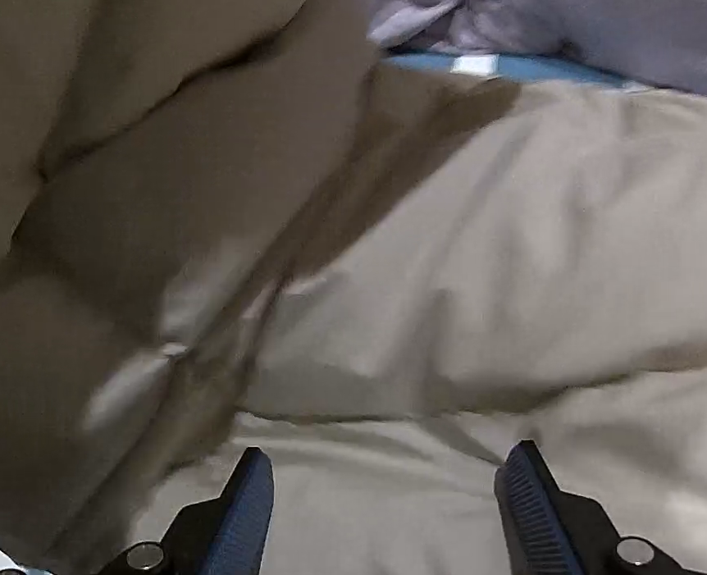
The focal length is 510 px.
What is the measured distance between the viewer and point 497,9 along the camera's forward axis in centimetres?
33.9

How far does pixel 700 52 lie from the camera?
0.268 meters

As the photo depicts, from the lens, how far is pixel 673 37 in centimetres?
27.1

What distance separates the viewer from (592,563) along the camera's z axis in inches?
2.52

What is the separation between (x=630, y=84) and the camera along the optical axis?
327 mm

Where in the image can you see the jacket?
(556, 286)

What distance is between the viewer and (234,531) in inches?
3.21
